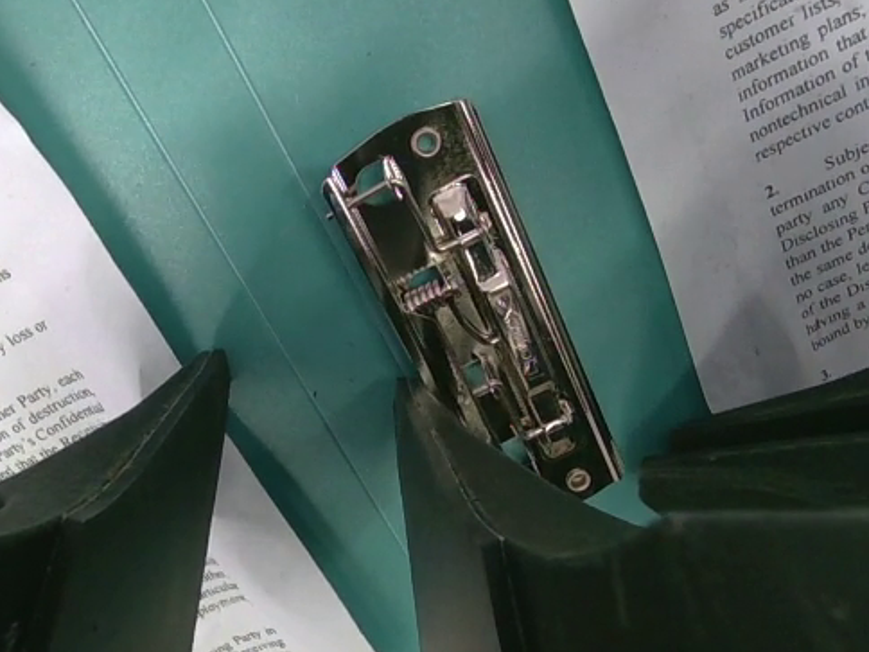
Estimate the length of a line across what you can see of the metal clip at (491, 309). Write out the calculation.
Actual span ≈ 3.1 cm
Edges: (405, 345), (547, 286)
Span in the image = sqrt((547 - 405)^2 + (345 - 286)^2) = 154 px
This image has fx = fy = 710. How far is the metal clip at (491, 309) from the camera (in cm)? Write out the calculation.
Depth = focal length * actual span / span in the image = 710 * 3.1 / 154 = 14.3 cm
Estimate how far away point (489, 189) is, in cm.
13.5
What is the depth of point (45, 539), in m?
0.06
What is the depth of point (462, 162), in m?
0.13
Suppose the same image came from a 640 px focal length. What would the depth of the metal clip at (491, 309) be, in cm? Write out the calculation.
Depth = focal length * actual span / span in the image = 640 * 3.1 / 154 = 12.9 cm
